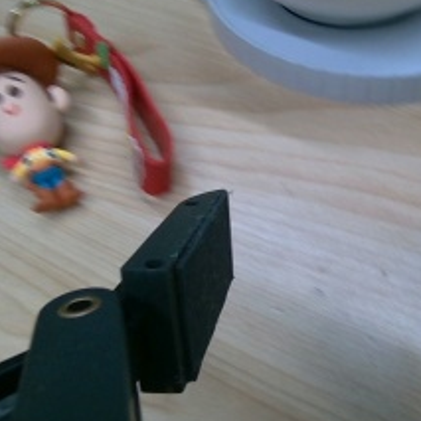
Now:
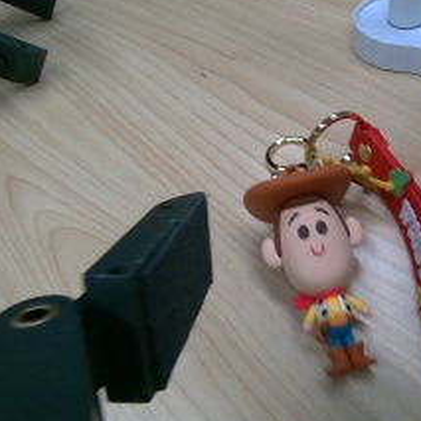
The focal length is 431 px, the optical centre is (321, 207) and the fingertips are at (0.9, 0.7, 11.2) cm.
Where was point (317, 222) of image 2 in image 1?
[8, 87]
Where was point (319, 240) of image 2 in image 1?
[12, 102]
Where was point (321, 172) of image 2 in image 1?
[4, 43]
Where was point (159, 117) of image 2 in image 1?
out of view
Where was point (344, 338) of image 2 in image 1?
[52, 181]
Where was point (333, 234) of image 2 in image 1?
[30, 98]
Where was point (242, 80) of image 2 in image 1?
out of view
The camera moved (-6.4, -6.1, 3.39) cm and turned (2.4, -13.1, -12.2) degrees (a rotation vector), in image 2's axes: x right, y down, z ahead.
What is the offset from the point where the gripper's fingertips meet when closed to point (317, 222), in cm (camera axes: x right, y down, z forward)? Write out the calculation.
In image 1: (8, 87)
Lens distortion: small
With the camera's turn undone = (8, 87) rotated by (-2.4, 13.1, 12.2) degrees = (166, 73)
Shift in x = 166 - 317 = -151 px
Pixels from centre = 166 - 321 = -155 px
Depth = (focal length · move right - pixels from centre · move ahead) / shift = (431 · (-6.4) - (-155) · 3.39) / (-151) = (-2758.4 - (-525.45)) / (-151) = -2232.95 / (-151) = 14.8 cm
Right of the camera = (x - centre x) · depth / focal length = (317 - 321) · 14.8 / 431 = -0.1 cm
Down from the camera = (y - centre y) · depth / focal length = (222 - 207) · 14.8 / 431 = 0.5 cm
Offset = (right, down, depth) - fingertips = (-0.1, 0.5, 14.8) - (0.9, 0.7, 11.2) = (-1.0, -0.2, 3.6) cm
If I closed now, would that point be between the fingertips? no
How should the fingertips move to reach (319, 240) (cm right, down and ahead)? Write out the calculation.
In image 1: (12, 102)
Lens distortion: small
With the camera's turn undone = (12, 102) rotated by (-2.4, 13.1, 12.2) degrees = (166, 86)
Shift in y = 86 - 240 = -154 px
Pixels from centre = 86 - 207 = -121 px
Depth = (focal length · move down - pixels from centre · move ahead) / shift = (431 · (-6.1) - (-121) · 3.39) / (-154) = (-2629.1 - (-410.19)) / (-154) = -2218.91 / (-154) = 14.4 cm
Right of the camera = (x - centre x) · depth / focal length = (319 - 321) · 14.4 / 431 = -0.1 cm
Down from the camera = (y - centre y) · depth / focal length = (240 - 207) · 14.4 / 431 = 1.1 cm
Offset = (right, down, depth) - fingertips = (-0.1, 1.1, 14.4) - (0.9, 0.7, 11.2) = (-1.0, 0.4, 3.2) cm
If I closed now, would that point be between the fingertips? no
